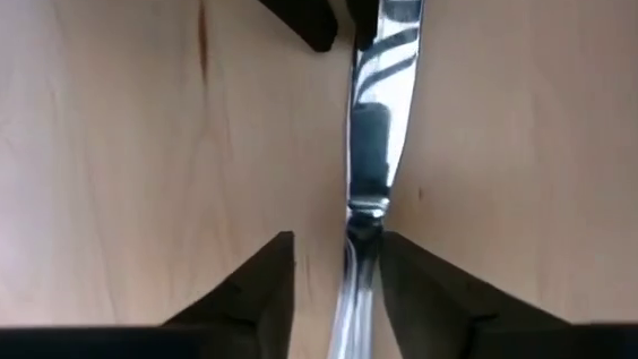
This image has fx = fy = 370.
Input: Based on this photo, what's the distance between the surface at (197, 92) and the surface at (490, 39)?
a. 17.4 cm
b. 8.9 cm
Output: b
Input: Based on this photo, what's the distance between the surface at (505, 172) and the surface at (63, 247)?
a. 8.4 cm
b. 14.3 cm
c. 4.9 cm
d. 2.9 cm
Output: b
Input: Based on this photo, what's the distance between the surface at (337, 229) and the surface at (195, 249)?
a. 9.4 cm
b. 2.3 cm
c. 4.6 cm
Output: c
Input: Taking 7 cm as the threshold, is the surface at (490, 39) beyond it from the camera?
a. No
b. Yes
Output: b
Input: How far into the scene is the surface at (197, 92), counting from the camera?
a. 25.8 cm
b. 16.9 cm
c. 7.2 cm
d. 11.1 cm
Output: d
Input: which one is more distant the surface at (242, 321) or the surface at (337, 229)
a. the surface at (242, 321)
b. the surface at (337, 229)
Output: b
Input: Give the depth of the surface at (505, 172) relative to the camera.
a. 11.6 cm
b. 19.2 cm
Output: a
